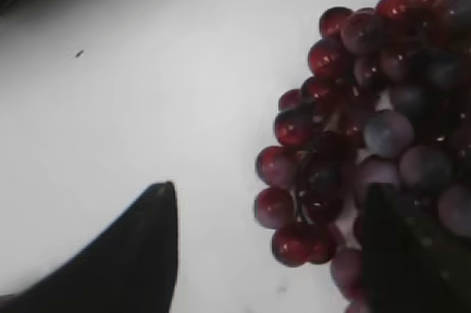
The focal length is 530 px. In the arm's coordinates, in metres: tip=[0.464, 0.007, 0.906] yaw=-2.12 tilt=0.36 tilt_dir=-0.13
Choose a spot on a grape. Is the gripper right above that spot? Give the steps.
Grape: pixel (421, 129)
Going straight down, the gripper lands at: (309, 142)
Error right in the picture ≈ 0.048 m
Error up in the picture ≈ 0.010 m
Picture right, in the arm's axes = (cos(yaw), sin(yaw)) = (cos(-2.12), sin(-2.12)) = (-0.522, -0.853)
Picture up, in the arm's axes = (-sin(yaw), cos(yaw)) = (0.853, -0.522)
Move = error right × picture right + error up × picture up = 0.048 × (-0.522, -0.853) + 0.010 × (0.853, -0.522) = (-0.017, -0.046) m
Goal = tip + move = (0.464, 0.007) + (-0.017, -0.046) = (0.447, -0.039) m
Distance to move = √((-0.017)² + (-0.046)²) = 0.049 m
Lined up (within 0.02 m)? 0.049 ≥ 0.02, so no
